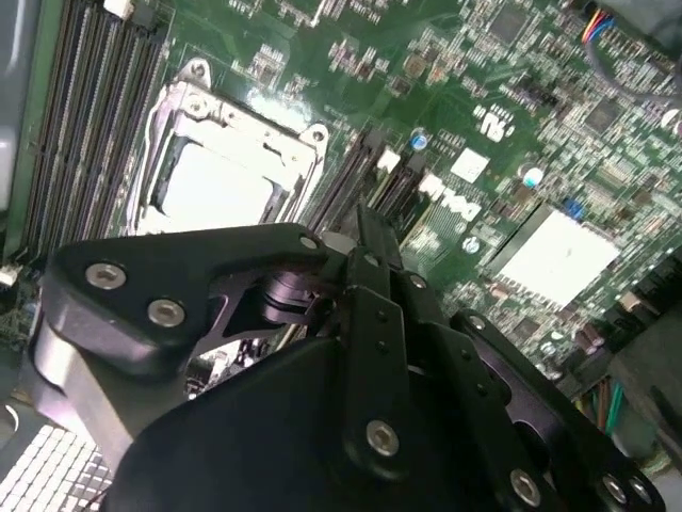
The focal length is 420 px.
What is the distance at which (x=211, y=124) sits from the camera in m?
0.179

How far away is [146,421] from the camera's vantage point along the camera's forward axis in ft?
0.209

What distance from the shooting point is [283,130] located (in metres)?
0.183

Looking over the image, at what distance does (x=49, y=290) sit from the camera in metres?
0.069

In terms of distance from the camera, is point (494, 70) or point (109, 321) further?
point (494, 70)

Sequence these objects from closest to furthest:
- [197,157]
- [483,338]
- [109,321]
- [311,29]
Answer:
[109,321], [483,338], [311,29], [197,157]

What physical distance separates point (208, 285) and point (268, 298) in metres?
0.032

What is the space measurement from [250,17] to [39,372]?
0.474ft

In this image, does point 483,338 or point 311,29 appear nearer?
point 483,338

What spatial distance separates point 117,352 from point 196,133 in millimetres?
134

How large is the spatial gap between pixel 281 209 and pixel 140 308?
13.5cm

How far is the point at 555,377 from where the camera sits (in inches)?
9.55

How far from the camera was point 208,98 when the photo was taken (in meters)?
0.175

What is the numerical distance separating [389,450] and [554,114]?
0.170 m

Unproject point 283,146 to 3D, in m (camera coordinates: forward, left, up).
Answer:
(0.185, 0.024, 0.046)

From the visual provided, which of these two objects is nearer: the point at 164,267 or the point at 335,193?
the point at 164,267

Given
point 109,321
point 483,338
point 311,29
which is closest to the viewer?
point 109,321

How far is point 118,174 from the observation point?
19.7 centimetres

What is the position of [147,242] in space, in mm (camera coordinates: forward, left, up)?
(86, 39, 2)

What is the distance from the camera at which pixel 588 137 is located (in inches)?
7.25

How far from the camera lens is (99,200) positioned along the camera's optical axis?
0.204 m

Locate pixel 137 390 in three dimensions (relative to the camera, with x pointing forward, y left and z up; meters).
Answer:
(0.067, 0.032, -0.022)
